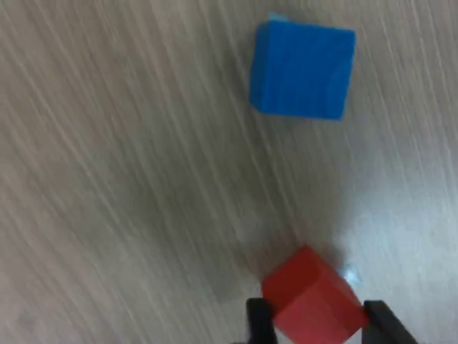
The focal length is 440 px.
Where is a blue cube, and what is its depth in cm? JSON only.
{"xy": [301, 68], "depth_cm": 12.5}
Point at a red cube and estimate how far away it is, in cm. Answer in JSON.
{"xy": [317, 308], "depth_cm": 14.7}
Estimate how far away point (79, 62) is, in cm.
14.6
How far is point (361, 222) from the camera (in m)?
0.169
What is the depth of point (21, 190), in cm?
15.7
